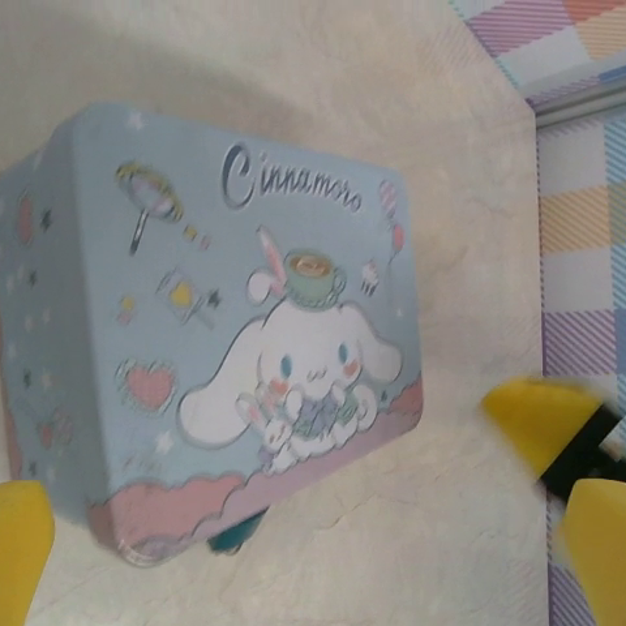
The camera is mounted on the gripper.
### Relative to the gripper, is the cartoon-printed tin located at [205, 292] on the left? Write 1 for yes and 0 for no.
1

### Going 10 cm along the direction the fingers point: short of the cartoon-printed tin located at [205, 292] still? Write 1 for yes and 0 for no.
0

